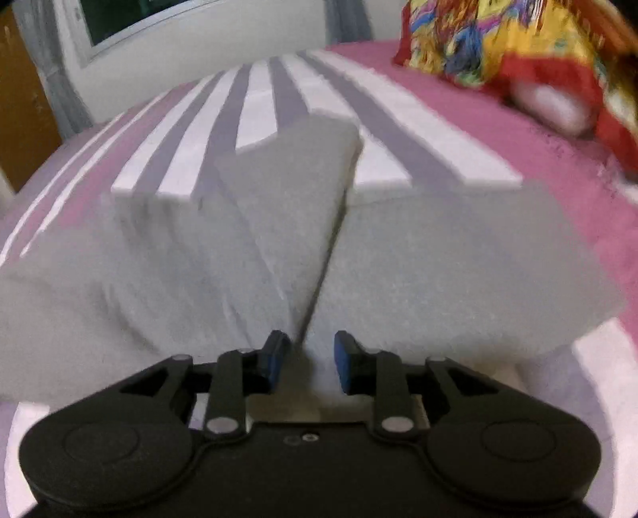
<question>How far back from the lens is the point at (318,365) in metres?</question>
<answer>0.131 m</answer>
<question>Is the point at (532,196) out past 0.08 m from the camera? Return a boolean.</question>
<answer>true</answer>
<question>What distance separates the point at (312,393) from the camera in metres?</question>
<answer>0.123 m</answer>
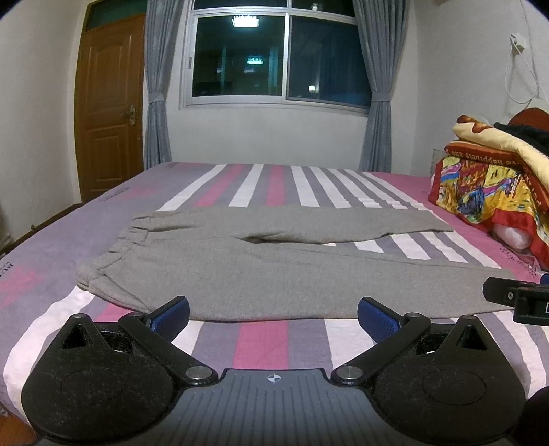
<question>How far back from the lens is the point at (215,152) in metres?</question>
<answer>2.011 m</answer>
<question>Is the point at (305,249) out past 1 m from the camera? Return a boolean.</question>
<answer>false</answer>
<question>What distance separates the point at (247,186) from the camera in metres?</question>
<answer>0.894 m</answer>
